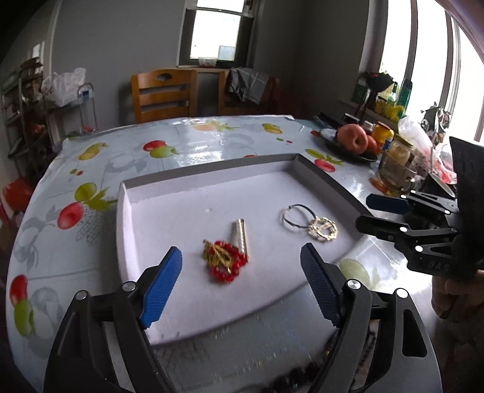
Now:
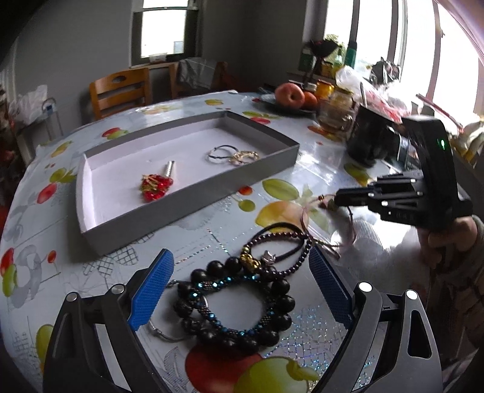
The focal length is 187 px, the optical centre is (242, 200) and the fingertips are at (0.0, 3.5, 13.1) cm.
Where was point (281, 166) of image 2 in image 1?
[355, 242]
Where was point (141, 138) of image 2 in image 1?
[198, 174]
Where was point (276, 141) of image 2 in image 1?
[351, 207]
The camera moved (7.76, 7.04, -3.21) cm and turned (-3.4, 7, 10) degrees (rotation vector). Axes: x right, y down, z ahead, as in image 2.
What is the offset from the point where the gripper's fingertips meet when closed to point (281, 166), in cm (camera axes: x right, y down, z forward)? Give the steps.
Match in image 1: (355, 242)
Lens distortion: too large to triangulate
Depth ~ 26.1 cm
Right of the camera ~ 5.6 cm
Down from the camera ~ -4.8 cm
Offset = (right, down, depth) - fingertips = (5.6, -4.8, 26.1) - (0.0, 3.5, 13.1) = (5.6, -8.3, 13.0) cm
Between the fingers? no
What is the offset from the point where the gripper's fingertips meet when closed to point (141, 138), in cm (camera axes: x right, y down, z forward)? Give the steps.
Match in image 1: (198, 174)
Lens distortion: too large to triangulate
Depth ~ 27.5 cm
Right of the camera ~ -17.4 cm
Down from the camera ~ -10.7 cm
Offset = (right, down, depth) - fingertips = (-17.4, -10.7, 27.5) - (0.0, 3.5, 13.1) = (-17.4, -14.2, 14.4) cm
Between the fingers? no
